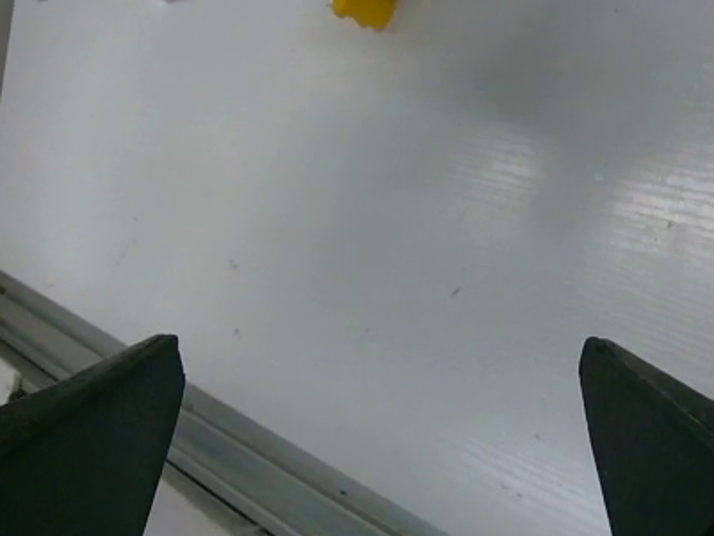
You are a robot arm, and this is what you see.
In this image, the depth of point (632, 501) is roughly 112 millimeters.
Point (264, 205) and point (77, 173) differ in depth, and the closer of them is point (264, 205).
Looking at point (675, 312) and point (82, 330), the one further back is point (82, 330).
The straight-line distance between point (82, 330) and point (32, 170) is 163 millimeters.
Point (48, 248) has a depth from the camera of 601 millimeters.
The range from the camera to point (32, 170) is 628 millimeters.
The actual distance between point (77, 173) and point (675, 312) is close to 478 millimeters.
